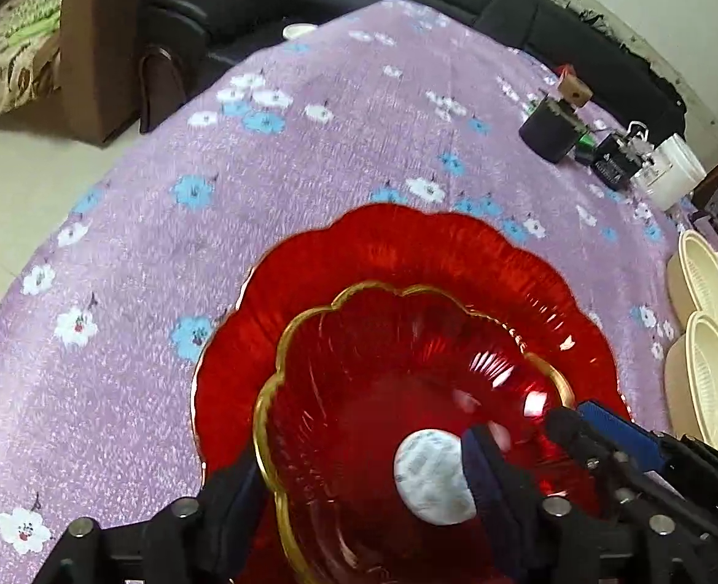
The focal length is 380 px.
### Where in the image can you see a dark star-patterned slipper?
I can't see the dark star-patterned slipper here.

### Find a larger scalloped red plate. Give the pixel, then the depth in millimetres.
[403, 249], 167 mm

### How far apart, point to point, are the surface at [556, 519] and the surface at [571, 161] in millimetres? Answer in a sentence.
The estimated distance from the surface at [571, 161] to the surface at [556, 519] is 430 mm.

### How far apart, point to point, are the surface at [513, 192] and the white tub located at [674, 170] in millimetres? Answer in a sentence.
From the surface at [513, 192] to the white tub located at [674, 170] it is 356 mm.

